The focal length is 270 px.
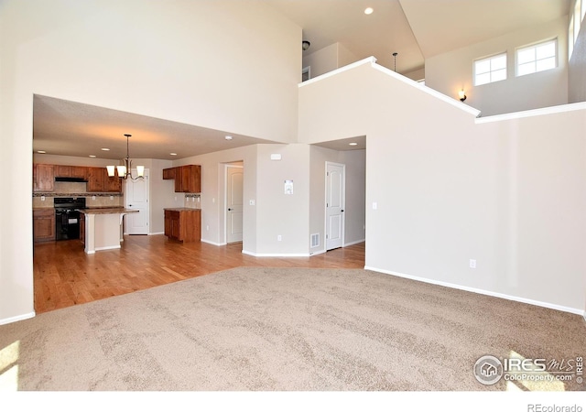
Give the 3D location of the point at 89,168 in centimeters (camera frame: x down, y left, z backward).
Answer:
(-112, 603, -784)

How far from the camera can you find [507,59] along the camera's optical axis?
18.6ft

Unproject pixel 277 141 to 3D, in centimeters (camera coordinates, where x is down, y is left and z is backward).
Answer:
(-133, 31, -546)

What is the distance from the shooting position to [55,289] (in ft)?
11.9

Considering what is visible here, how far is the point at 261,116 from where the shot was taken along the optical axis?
508 cm

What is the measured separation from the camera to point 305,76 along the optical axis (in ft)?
25.0

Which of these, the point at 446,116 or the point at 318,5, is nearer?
the point at 446,116

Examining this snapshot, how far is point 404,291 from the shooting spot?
3.68 m

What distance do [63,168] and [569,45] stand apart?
11.9 metres

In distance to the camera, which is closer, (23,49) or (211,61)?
(23,49)

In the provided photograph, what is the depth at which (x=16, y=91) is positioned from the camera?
2705 millimetres

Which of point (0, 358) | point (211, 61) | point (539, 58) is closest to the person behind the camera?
point (0, 358)

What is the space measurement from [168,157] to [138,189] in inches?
60.8

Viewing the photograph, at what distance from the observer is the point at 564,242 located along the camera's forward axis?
3.10 metres

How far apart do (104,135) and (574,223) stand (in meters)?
7.26

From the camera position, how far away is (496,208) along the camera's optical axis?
3.53 metres

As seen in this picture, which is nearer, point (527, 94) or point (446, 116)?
point (446, 116)

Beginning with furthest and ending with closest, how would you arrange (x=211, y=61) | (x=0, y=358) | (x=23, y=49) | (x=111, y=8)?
(x=211, y=61)
(x=111, y=8)
(x=23, y=49)
(x=0, y=358)

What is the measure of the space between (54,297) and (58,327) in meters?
1.07

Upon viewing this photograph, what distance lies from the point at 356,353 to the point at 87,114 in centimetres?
442

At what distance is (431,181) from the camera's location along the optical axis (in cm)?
404

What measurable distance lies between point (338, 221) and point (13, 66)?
5903mm

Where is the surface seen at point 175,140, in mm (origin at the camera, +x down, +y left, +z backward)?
(-1342, 2412, -5434)
